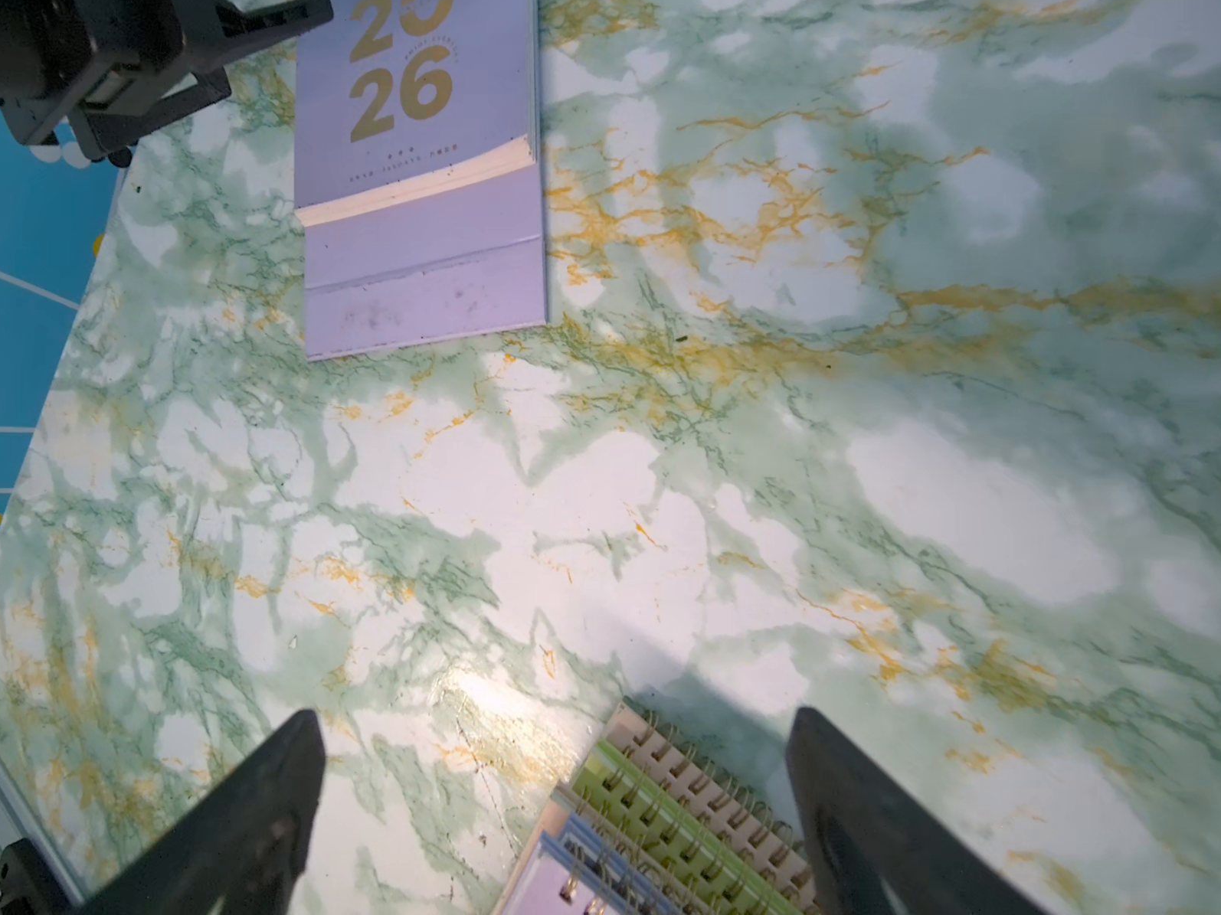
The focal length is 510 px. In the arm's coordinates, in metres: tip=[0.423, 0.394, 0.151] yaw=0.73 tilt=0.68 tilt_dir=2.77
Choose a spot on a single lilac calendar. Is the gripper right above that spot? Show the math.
Single lilac calendar: pixel (421, 195)
Spot straight below the gripper: (649, 615)
Offset right in the picture ~ -0.119 m
Offset up in the picture ~ 0.200 m
Picture right, in the arm's axes = (cos(yaw), sin(yaw)) = (cos(0.73), sin(0.73)) = (0.745, 0.667)
Picture up, in the arm's axes = (-sin(yaw), cos(yaw)) = (-0.667, 0.745)
Move = offset right * picture right + offset up * picture up = -0.119 * (0.745, 0.667) + 0.200 * (-0.667, 0.745) = (-0.222, 0.070) m
New position = tip + move = (0.423, 0.394) + (-0.222, 0.070) = (0.201, 0.464) m
Distance to move = sqrt((-0.222)**2 + 0.070**2) = 0.233 m
Lined up (within 0.02 m)? 0.233 >= 0.02, so no
